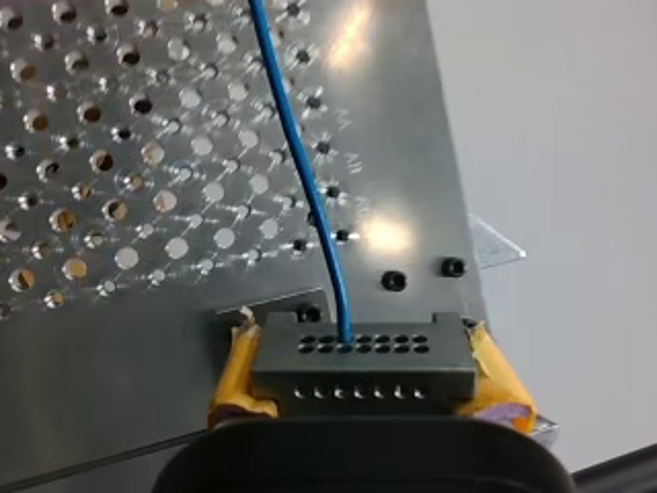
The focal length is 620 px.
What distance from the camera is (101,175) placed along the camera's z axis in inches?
10.01

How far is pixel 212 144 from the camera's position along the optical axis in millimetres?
263

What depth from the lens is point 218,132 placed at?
0.26 m

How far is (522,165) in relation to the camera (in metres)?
0.32

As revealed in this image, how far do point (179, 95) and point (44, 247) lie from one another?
8.1 cm

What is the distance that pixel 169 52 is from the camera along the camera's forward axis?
259 mm

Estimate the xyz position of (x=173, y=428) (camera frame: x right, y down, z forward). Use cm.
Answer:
(-6.5, 7.6, 26.0)

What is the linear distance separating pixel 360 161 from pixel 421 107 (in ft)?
0.13

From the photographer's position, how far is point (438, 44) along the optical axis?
30.2 cm

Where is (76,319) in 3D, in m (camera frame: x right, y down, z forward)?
(-0.101, 0.029, 0.253)

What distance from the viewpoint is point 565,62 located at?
1.054 ft

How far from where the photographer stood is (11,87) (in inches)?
9.75

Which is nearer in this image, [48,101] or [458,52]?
[48,101]

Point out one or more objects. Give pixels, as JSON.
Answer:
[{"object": "dark connector block", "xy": [364, 372]}, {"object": "blue cable", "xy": [304, 165]}]

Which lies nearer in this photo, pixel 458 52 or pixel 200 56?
pixel 200 56

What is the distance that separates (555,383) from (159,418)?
0.679ft

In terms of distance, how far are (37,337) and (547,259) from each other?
24.4 cm

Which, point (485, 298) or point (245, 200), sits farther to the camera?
point (485, 298)
